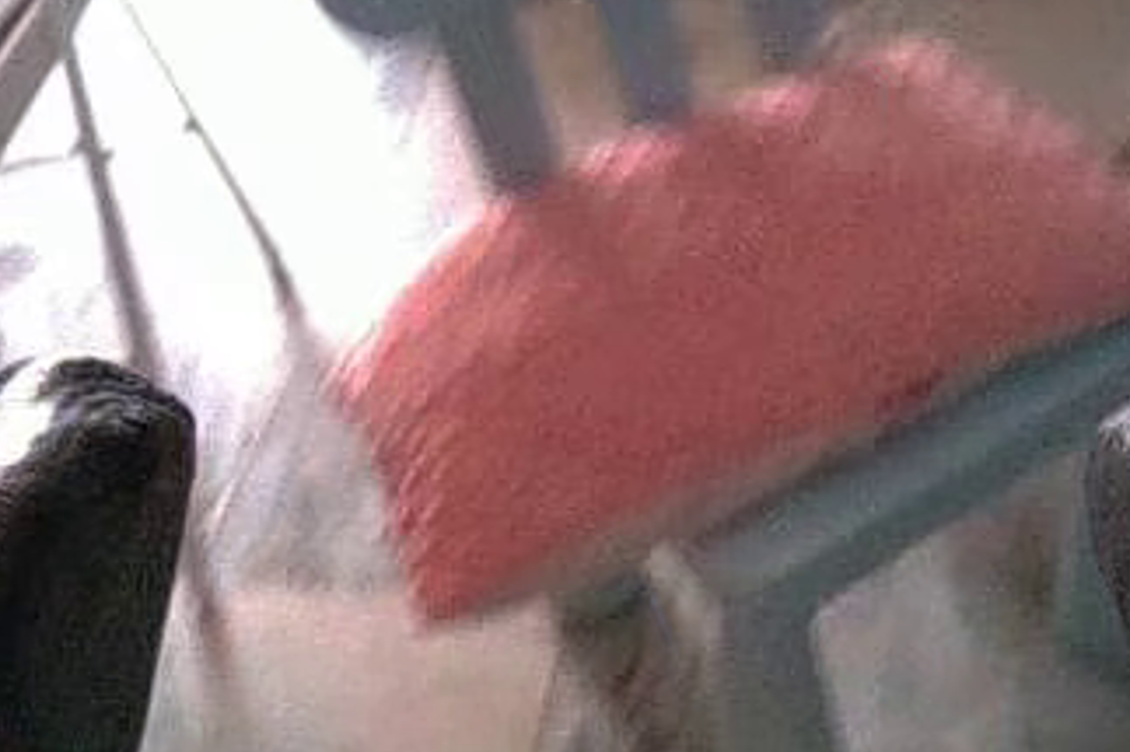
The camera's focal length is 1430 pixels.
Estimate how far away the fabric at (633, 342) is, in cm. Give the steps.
Physical span ≈ 40.1 cm
Edge pixels: (379, 462), (1075, 135)
Span in pixels = sqrt((1075 - 379)^2 + (462 - 135)^2) = 769 px
Distance from the camera = focal length * physical span / span in pixels = 1430 * 40.1 / 769 = 74.6 cm
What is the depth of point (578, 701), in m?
0.960
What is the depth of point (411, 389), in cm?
70.0
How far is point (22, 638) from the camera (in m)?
0.071
